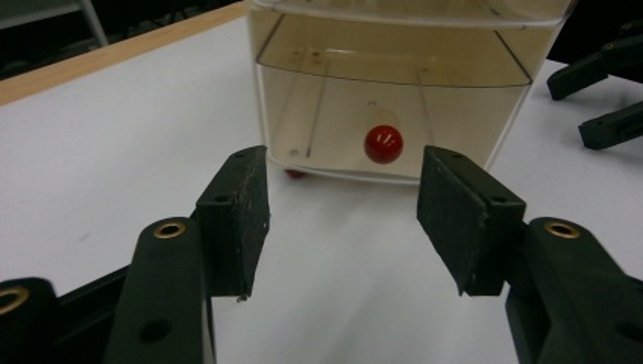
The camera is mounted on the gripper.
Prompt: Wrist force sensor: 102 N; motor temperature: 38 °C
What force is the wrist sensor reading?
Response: 102 N

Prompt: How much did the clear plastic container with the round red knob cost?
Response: I can't tell its price from the photo.

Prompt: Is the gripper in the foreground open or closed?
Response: The gripper is open, with a gap between its two jaws.

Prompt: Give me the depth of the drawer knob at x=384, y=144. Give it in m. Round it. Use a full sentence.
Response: The distance from the camera to the drawer knob at x=384, y=144 is 0.15 metres.

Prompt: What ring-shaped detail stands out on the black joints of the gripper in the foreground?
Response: Gold-coloured metal rings

